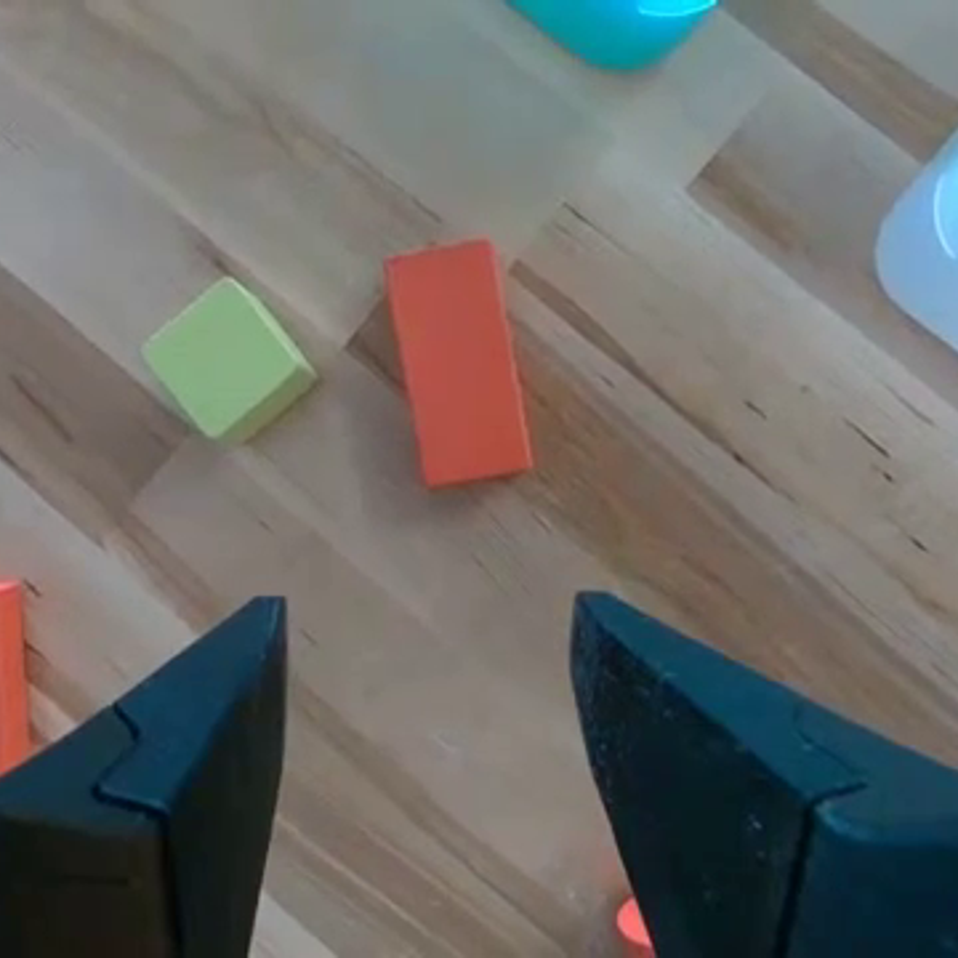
<question>State the gripper-frame displacement from the fingertips to the orange block at x=443, y=280. Round it.</question>
<answer>Right by 1 centimetre, up by 3 centimetres, forward by 13 centimetres</answer>
<question>how far do I still have to push forward to be even with the teal bin at x=634, y=43
Round it.</question>
<answer>14 centimetres</answer>
<question>In the wrist image, what vertical offset does the teal bin at x=634, y=43 have from the end effector's pointing axis? Round it.</question>
<answer>Up by 8 centimetres</answer>
<question>What is the distance that the fingertips are from the light green block at x=224, y=360? Round it.</question>
<answer>12 centimetres</answer>
